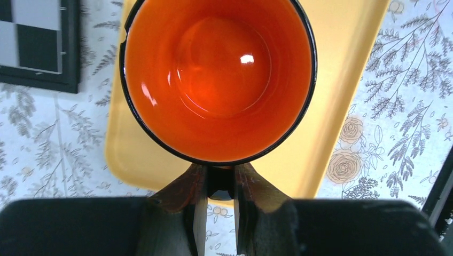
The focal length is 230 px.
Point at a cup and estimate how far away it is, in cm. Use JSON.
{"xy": [219, 79], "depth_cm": 14.8}
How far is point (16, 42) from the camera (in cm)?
19.4
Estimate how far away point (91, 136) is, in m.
0.23
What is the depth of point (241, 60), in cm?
14.3
